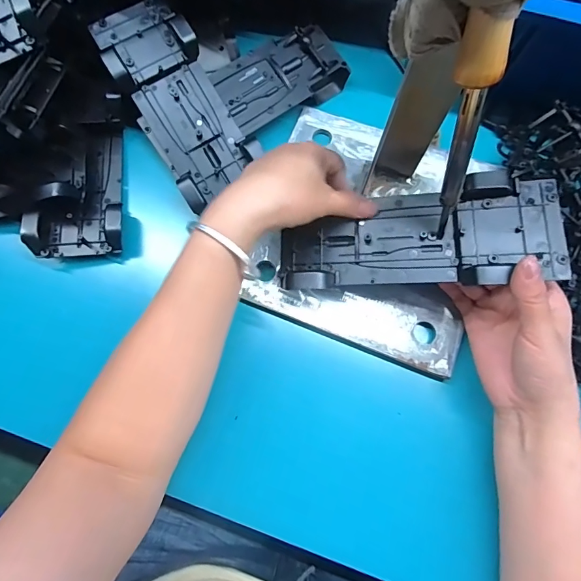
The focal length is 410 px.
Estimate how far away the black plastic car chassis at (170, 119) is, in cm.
35.6
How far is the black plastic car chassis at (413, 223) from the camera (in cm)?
29.1
